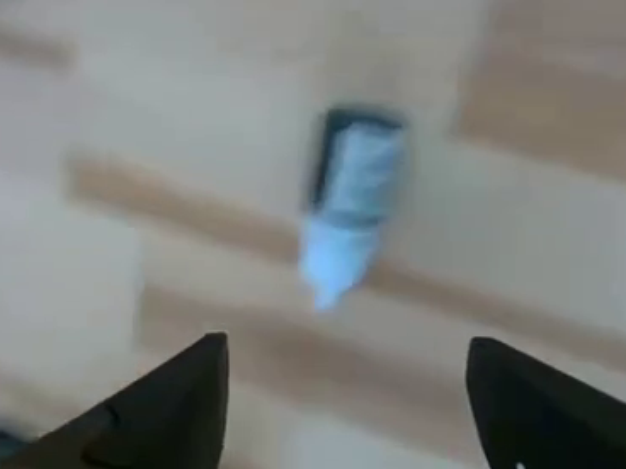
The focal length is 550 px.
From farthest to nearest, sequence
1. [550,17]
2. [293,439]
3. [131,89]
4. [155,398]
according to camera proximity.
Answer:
[293,439], [131,89], [550,17], [155,398]

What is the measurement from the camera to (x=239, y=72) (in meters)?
0.138

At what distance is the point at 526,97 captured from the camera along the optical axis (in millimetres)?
122

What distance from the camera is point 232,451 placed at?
18.0 centimetres

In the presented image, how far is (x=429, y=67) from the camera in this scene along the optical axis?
0.125m

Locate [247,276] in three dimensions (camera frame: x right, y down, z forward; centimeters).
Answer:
(-1.9, 1.2, 15.6)

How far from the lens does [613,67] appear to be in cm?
11.6

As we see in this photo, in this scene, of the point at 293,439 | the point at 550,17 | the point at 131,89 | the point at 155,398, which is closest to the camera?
the point at 155,398

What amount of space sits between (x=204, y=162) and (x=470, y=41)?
0.234 feet

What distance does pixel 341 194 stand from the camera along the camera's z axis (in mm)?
129

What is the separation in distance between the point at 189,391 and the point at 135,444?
1.7 cm

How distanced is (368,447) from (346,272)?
0.061m

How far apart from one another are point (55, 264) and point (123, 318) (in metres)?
0.028

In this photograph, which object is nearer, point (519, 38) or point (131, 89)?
point (519, 38)

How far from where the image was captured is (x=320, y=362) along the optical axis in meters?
0.159

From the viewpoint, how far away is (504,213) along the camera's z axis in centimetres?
13.1

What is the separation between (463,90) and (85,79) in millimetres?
98

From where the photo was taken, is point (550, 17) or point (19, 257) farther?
point (19, 257)

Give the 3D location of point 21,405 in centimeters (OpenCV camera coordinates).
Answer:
(-11.1, 6.5, 20.4)

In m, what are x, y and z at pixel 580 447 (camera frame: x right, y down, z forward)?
(0.034, 0.027, 0.070)

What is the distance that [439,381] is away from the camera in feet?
0.492

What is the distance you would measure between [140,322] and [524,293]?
0.372 ft
